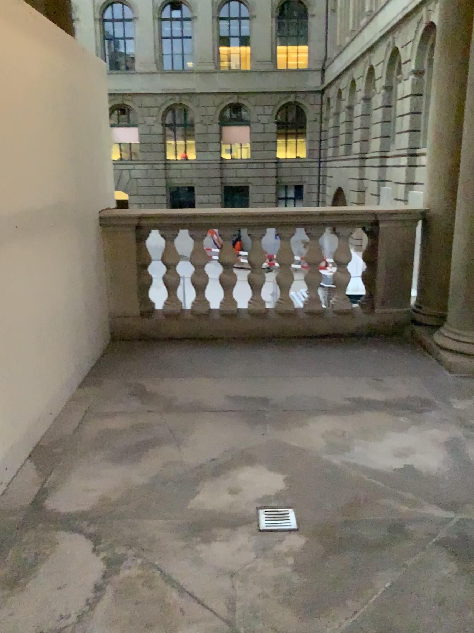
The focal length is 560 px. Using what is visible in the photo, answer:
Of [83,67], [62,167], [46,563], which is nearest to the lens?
[46,563]

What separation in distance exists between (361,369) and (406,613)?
2093 millimetres

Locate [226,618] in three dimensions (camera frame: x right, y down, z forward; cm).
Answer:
(-3, 90, 169)

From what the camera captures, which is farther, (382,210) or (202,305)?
(202,305)

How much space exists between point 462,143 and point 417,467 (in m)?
2.40

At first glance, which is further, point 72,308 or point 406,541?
point 72,308

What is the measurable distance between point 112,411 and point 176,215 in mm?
1707

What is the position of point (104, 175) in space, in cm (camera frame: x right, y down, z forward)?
(-99, -105, 418)

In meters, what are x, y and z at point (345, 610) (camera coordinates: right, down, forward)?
(0.33, 0.89, 1.72)

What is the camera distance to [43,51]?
118 inches

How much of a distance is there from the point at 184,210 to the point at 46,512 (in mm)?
2563

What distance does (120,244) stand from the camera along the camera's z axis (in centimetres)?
427

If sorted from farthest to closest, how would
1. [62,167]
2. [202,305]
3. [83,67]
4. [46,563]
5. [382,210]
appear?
[202,305]
[382,210]
[83,67]
[62,167]
[46,563]

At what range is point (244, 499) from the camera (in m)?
2.29

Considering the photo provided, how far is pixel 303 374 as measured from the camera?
361cm

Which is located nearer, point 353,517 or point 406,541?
point 406,541

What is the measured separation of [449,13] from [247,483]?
3.39 metres

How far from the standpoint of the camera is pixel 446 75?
394cm

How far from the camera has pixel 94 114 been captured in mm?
3928

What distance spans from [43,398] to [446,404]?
7.21 ft

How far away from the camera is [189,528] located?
2103 millimetres

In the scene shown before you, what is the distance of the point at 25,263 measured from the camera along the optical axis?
2700mm

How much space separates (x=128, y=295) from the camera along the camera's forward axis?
4.40 meters
